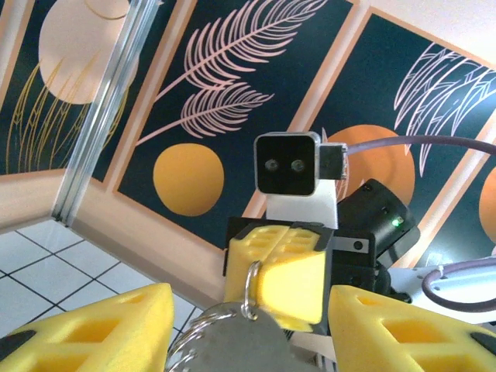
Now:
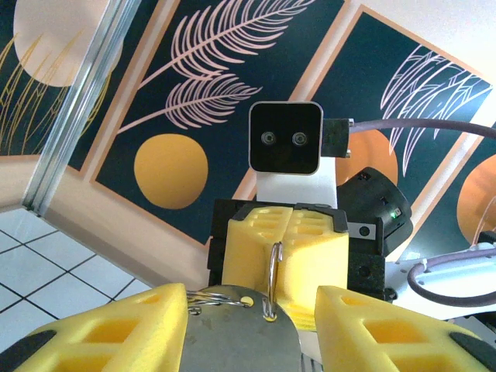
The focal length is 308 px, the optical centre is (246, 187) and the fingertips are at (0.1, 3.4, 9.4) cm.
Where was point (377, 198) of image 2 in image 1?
[378, 208]
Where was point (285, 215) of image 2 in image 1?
[279, 234]
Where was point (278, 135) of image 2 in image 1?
[280, 162]
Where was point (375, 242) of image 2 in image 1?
[368, 255]
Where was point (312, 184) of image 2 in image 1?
[312, 202]
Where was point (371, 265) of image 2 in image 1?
[363, 276]
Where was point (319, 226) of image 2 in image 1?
[304, 245]
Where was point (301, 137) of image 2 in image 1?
[299, 164]
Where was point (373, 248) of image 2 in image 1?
[365, 260]
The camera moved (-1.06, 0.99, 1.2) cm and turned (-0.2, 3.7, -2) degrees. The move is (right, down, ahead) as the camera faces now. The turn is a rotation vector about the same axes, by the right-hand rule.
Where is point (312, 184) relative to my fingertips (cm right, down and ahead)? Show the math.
Same point in image 1: (312, 202)
Lens distortion: small
With the camera's turn undone = (312, 202) rotated by (0.2, -3.7, 2) degrees = (291, 203)
Shift in x = 291 - 312 = -21 px
Pixels from centre = 291 - 246 = 45 px
Depth = (focal length * move right - pixels from centre * move ahead) / shift = (308 * (-1.06) - 45 * 1.2) / (-21) = (-326.48 - 54) / (-21) = -380.48 / (-21) = 18.1 cm
Right of the camera = (x - centre x) * depth / focal length = (312 - 246) * 18.1 / 308 = 3.9 cm
Down from the camera = (y - centre y) * depth / focal length = (184 - 187) * 18.1 / 308 = -0.2 cm
Offset = (right, down, depth) - fingertips = (3.9, -0.2, 18.1) - (0.1, 3.4, 9.4) = (3.8, -3.6, 8.7) cm
Between the fingers? no
